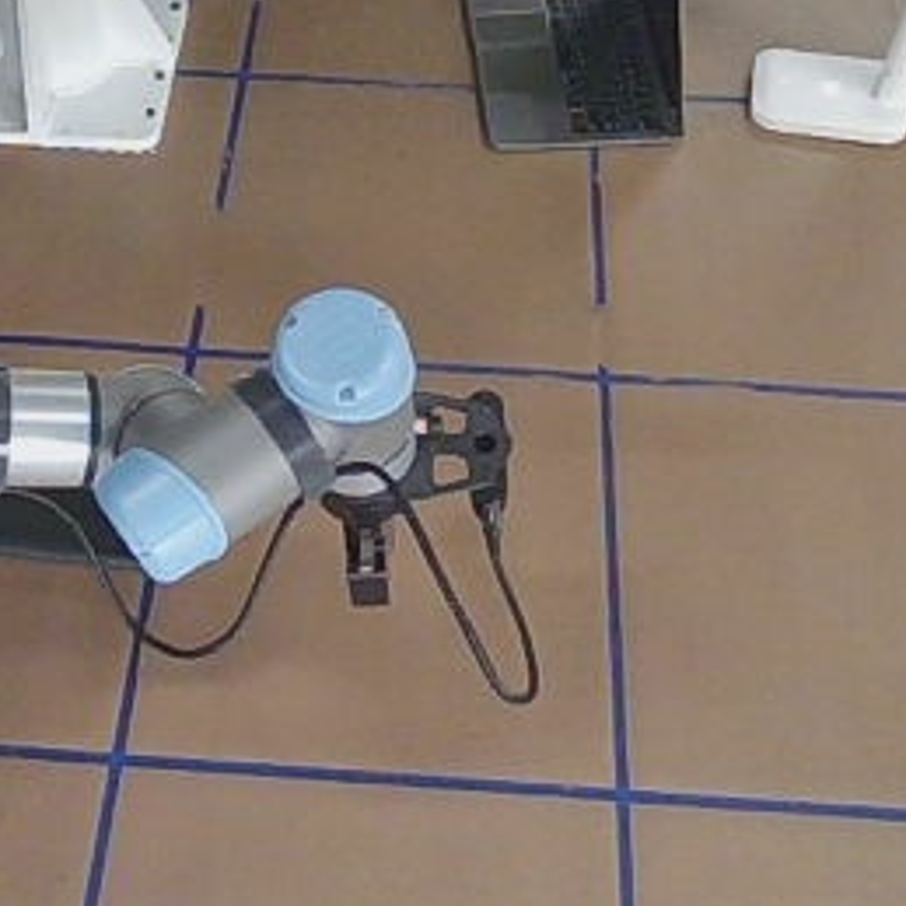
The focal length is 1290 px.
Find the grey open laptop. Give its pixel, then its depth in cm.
(596, 54), 149.5 cm
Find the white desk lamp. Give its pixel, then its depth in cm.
(806, 96), 143.4 cm
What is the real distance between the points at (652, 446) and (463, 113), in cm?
46.5
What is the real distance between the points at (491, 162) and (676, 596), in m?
0.533
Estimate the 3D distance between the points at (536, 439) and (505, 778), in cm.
32.1
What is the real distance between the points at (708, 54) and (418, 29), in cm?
34.0
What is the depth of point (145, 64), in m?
1.455
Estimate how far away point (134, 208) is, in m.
1.357
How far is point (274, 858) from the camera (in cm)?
97.6
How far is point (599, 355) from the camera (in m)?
1.253
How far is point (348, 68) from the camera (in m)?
1.484
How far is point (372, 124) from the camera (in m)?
1.434
